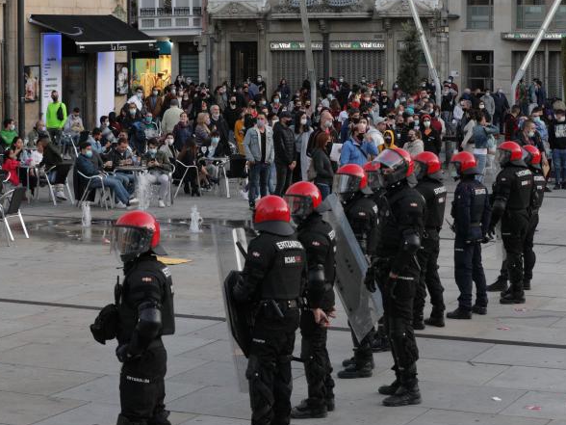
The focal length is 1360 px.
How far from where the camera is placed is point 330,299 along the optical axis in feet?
33.9

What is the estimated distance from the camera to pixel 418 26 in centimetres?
3118

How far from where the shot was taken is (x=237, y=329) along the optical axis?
9516mm

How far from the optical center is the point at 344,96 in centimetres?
3947

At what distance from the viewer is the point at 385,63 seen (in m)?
51.6

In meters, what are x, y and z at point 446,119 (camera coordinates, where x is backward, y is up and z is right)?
(-35.04, 2.41, 4.22)

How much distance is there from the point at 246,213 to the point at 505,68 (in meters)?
29.6

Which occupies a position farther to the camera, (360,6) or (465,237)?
(360,6)

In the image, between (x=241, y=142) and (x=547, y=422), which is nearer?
(x=547, y=422)

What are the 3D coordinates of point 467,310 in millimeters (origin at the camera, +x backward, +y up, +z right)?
(-13879, -1007, 1890)

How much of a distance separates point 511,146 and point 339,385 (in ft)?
14.7

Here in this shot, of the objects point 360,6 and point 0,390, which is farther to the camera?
point 360,6

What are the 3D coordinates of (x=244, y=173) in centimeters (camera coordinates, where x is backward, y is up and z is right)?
(-2424, 69, -68)

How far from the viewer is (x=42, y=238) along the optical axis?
766 inches

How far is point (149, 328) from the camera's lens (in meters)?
7.93

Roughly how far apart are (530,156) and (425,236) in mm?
3098

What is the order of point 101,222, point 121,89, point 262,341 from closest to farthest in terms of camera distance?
point 262,341 < point 101,222 < point 121,89

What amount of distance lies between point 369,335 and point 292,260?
2346 millimetres

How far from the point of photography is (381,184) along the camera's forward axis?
1182cm

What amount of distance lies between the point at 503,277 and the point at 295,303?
21.4 ft

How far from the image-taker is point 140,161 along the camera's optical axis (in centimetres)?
2324

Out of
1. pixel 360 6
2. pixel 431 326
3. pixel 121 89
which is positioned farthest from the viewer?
pixel 360 6

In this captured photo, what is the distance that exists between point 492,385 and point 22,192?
9763 mm
